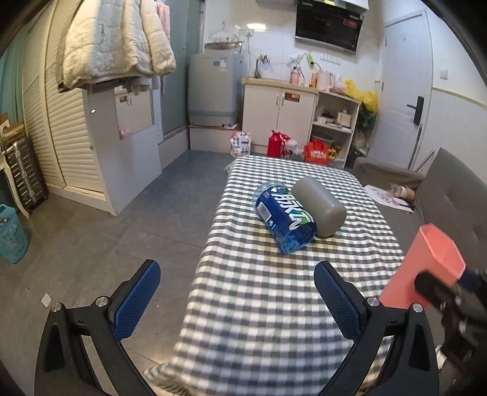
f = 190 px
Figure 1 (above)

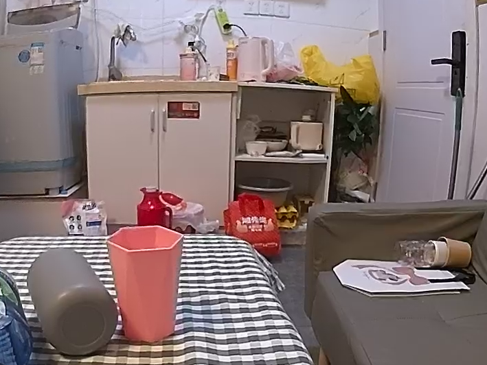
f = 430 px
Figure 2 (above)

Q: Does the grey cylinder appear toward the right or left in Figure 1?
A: Right.
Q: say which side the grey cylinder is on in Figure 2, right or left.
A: Left.
